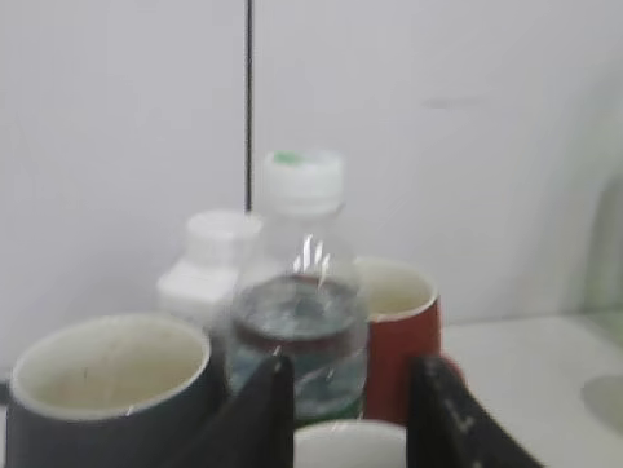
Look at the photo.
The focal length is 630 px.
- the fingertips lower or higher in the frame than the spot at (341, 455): higher
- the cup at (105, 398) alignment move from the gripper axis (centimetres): left by 11.1; down by 10.6
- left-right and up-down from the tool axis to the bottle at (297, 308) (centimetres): left by 1.8; down by 4.3
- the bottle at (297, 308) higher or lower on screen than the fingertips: higher
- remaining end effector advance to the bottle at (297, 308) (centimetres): 11.7
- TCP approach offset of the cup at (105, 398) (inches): 5.8
